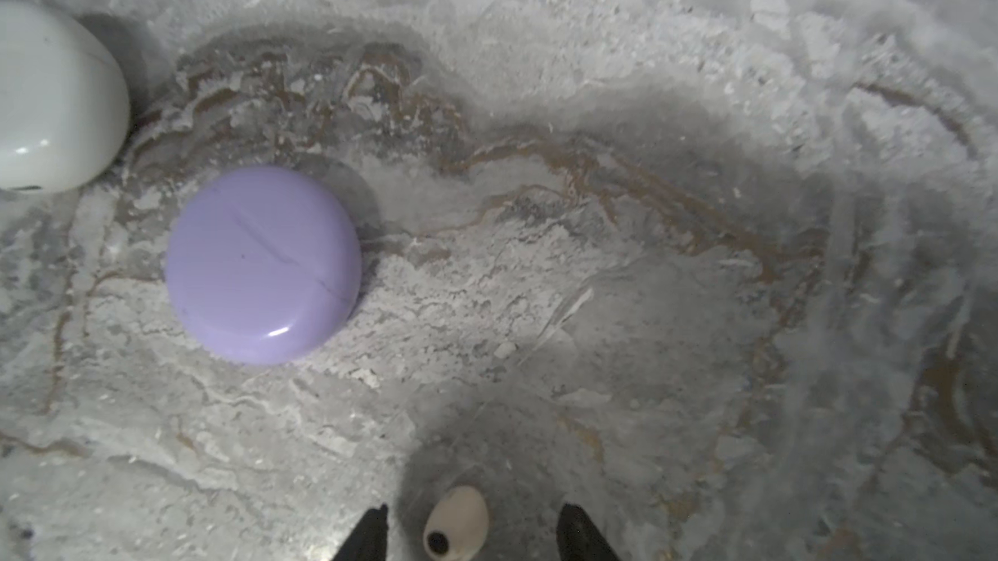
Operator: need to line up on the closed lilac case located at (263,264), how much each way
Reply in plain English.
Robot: The gripper is lined up with the closed lilac case located at (263,264) once it moves 0.051 meters left and 0.056 meters up.
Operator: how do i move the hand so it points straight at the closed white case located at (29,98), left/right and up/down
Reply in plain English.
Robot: Aligning the claw with the closed white case located at (29,98) in the end effector's frame takes 0.115 meters left and 0.091 meters up.
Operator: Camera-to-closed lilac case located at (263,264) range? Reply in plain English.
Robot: Looking through the camera, the closed lilac case located at (263,264) is about 0.094 meters away.
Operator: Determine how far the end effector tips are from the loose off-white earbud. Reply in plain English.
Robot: Distance from the claw tips to the loose off-white earbud is estimated at 0.005 meters.
